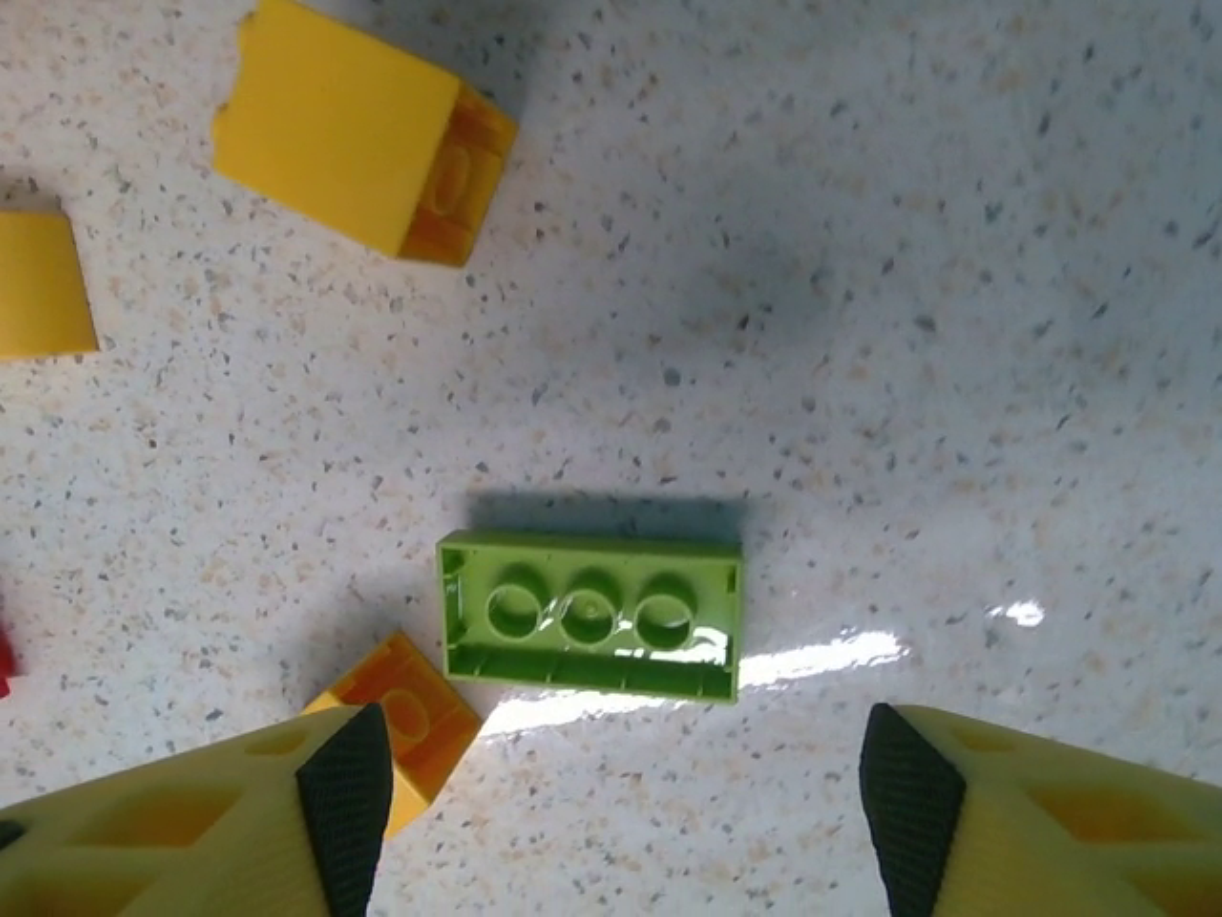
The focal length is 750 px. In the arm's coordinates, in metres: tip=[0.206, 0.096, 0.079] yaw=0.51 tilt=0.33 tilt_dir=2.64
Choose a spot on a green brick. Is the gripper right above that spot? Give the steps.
Green brick: at (545, 610)
Spot straight below the gripper: (676, 583)
Error right in the image: about -0.027 m
Error up in the image: about -0.008 m
Image right, in the arm's axes = (cos(yaw), sin(yaw)) = (cos(0.51), sin(0.51)) = (0.873, 0.488)
Image up, in the arm's axes = (-sin(yaw), cos(yaw)) = (-0.488, 0.873)
Move = error right * image right + error up * image up = -0.027 * (0.873, 0.488) + (-0.008) * (-0.488, 0.873) = (-0.020, -0.020) m
Target = tip + move = (0.206, 0.096) + (-0.020, -0.020) = (0.186, 0.076) m
Length of the move = sqrt((-0.020)^2 + (-0.020)^2) = 0.028 m
Lined up (within 0.02 m)? 0.028 >= 0.02, so no
